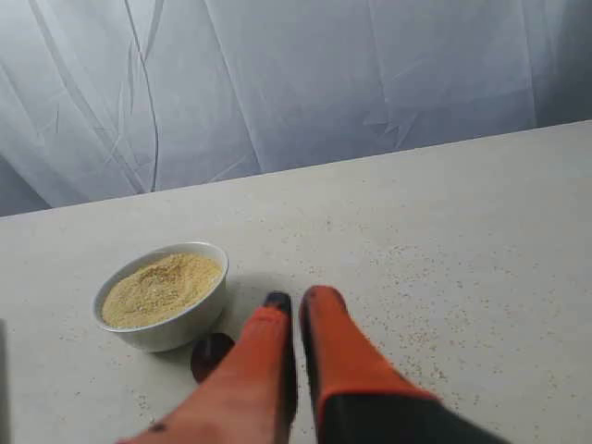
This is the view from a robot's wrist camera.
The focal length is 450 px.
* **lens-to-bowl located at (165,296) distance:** 0.42 m
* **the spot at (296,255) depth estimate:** 0.50 m
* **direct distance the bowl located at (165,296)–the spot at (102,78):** 0.54 m
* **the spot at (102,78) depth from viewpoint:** 0.81 m
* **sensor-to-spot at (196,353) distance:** 0.38 m
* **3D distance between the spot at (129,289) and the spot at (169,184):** 0.50 m
